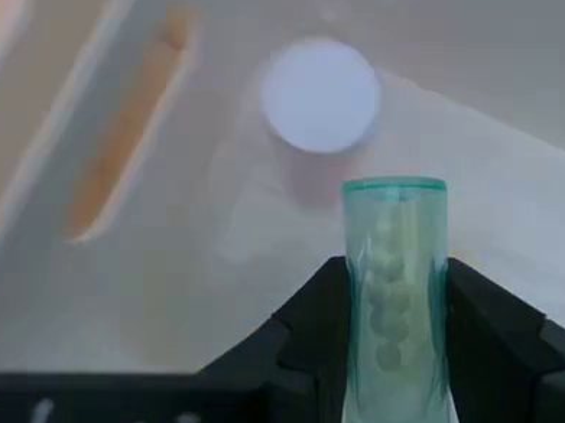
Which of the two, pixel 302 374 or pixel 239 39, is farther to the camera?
pixel 239 39

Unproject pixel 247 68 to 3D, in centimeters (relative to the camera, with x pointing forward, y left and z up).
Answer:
(16.7, 1.2, 5.0)

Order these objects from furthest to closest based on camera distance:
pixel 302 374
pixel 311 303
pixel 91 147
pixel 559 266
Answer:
pixel 91 147, pixel 559 266, pixel 311 303, pixel 302 374

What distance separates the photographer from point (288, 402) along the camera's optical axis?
50mm

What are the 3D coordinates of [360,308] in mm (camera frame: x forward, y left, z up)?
(99, -17, -21)

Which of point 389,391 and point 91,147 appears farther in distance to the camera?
point 91,147

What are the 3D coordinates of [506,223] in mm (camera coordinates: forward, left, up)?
(149, -76, -4)

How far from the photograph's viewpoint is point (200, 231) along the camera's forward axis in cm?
15.8

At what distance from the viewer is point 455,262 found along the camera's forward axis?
10.3 cm

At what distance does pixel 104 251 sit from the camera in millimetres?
159

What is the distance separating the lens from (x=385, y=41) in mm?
159

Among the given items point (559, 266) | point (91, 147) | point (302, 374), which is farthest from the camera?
point (91, 147)

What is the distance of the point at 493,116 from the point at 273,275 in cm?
9.4

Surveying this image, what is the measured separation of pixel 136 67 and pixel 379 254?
11.5 cm

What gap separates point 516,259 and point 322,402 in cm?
10.6

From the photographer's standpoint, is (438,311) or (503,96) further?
(503,96)

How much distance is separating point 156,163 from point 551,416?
0.139 metres

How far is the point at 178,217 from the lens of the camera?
0.159m

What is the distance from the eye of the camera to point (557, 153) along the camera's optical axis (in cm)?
15.1

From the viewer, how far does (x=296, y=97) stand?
0.096m

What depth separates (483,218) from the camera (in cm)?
15.0

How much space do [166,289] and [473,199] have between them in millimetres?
105

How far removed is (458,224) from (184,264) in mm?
91
